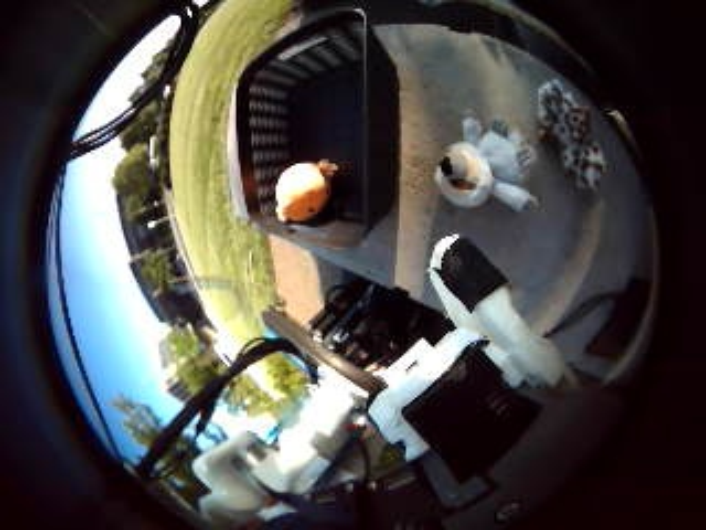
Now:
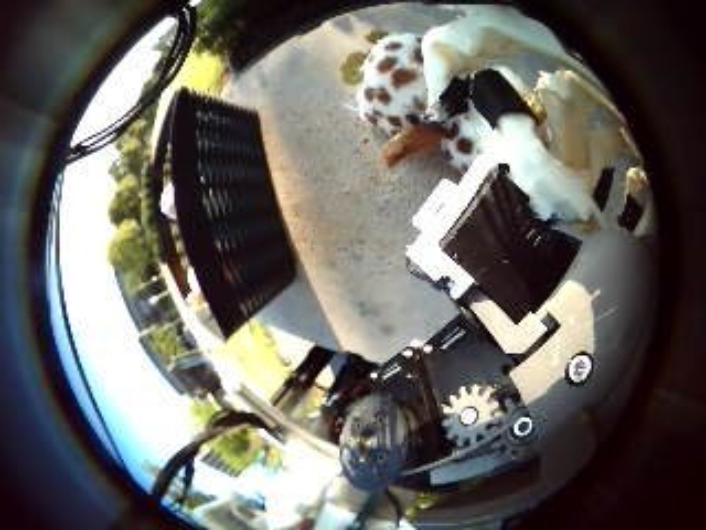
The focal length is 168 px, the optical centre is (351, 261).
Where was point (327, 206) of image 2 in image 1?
hidden
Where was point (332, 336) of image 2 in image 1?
[389, 270]
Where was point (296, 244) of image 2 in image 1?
[403, 186]
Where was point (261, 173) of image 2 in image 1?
[395, 119]
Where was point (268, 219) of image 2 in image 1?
[392, 158]
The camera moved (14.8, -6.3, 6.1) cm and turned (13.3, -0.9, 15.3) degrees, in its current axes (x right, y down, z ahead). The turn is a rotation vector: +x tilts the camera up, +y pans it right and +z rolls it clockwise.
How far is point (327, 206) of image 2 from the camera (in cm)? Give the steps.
In image 1: hidden, so can't triangulate
Estimated depth ≈ 19.8 cm
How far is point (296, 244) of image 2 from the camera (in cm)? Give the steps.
In image 1: (403, 186)
Lens distortion: small
With the camera's turn undone = (403, 186) rotated by (-13.3, 0.9, -15.3) degrees = (387, 218)
Disparity in x = 387 − 296 = 91 px
Pixels from centre = 387 − 351 = 36 px
Depth = (focal length × move right − pixels from centre × move ahead) / disparity = (168 × 14.8 − 36 × 6.1) / 91 = (2486.4 − 219.6) / 91 = 2266.8 / 91 = 24.9 cm
